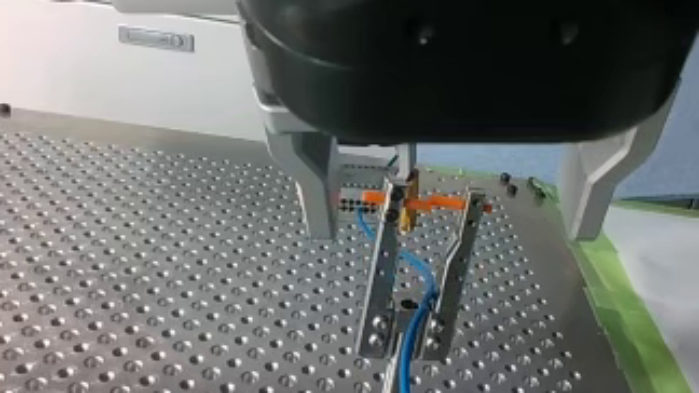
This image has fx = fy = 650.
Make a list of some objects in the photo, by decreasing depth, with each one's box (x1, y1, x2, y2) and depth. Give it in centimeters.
- metal bracket: [421, 190, 485, 361], 21.9 cm
- metal bracket: [356, 179, 406, 358], 21.4 cm

